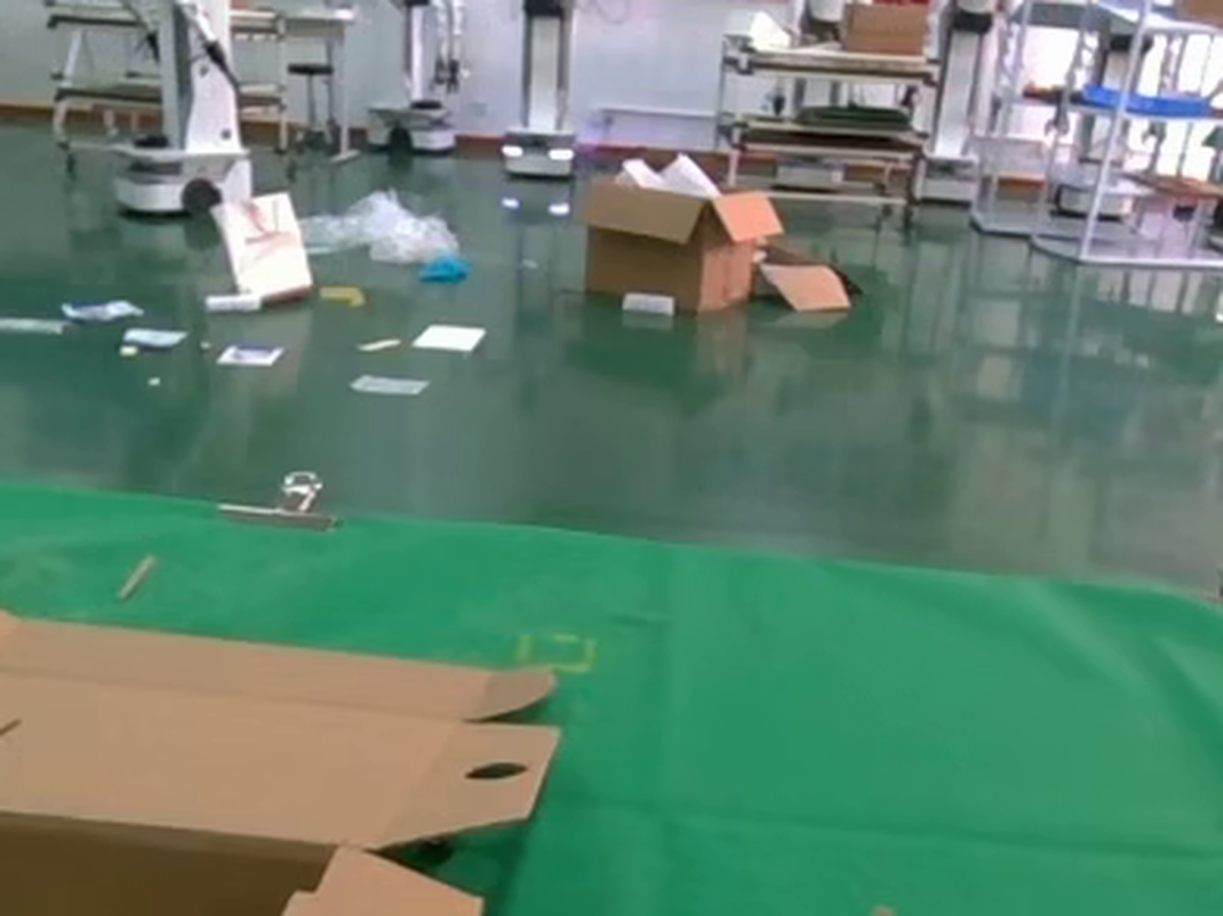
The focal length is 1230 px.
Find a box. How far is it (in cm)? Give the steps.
Position in the image: (670, 245)
Edges: (590, 239), (755, 255)
Size in the image = sqrt((755 - 590)^2 + (255 - 239)^2) = 166 px
Physical size ≈ 56.2 cm
Depth = focal length * physical size / size in the image = 1230 * 56.2 / 166 = 416.4 cm
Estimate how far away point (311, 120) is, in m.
5.715
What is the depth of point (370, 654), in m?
0.616
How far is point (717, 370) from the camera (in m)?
3.572
